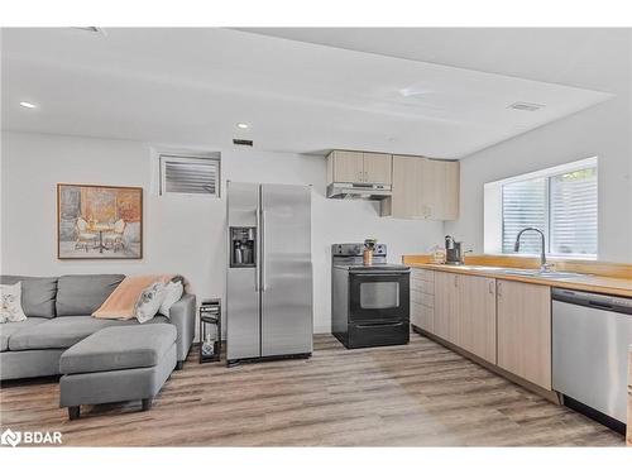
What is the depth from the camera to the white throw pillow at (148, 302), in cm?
281.1
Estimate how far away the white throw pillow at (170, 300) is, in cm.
296.7
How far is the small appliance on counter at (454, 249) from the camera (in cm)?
394.3
